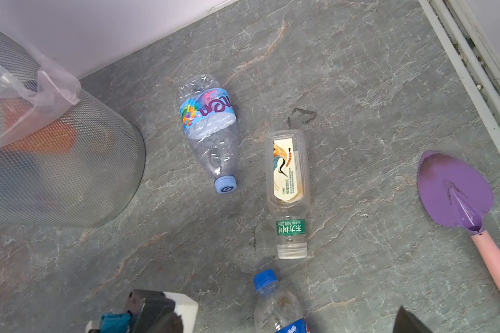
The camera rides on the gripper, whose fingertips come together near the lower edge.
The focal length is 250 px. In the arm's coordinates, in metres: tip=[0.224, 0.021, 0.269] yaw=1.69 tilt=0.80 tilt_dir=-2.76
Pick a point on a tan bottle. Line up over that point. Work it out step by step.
Tan bottle: pixel (288, 186)
Where the gripper would land: (336, 286)
Offset right in the image: about -0.051 m
Offset up in the image: about 0.118 m
Image right, in the arm's axes = (cos(yaw), sin(yaw)) = (cos(1.69), sin(1.69)) = (-0.119, 0.993)
Image up, in the arm's axes = (-sin(yaw), cos(yaw)) = (-0.993, -0.119)
Move = offset right * image right + offset up * image up = -0.051 * (-0.119, 0.993) + 0.118 * (-0.993, -0.119) = (-0.111, -0.065) m
Goal = tip + move = (0.224, 0.021) + (-0.111, -0.065) = (0.113, -0.044) m
Distance to move = sqrt((-0.111)^2 + (-0.065)^2) = 0.129 m
Lined up before the move (within 0.02 m)? 0.129 >= 0.02, so no
